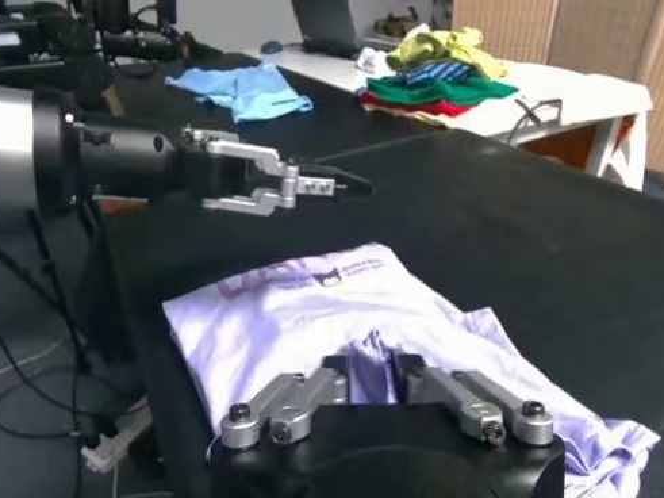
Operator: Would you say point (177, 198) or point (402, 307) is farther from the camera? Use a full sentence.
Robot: Checking point (177, 198) against point (402, 307), the farther from the camera turns out to be point (177, 198).
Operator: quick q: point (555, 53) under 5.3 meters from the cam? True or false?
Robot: True.
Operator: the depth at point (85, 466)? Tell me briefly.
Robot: The image puts point (85, 466) at a depth of 1.093 meters.
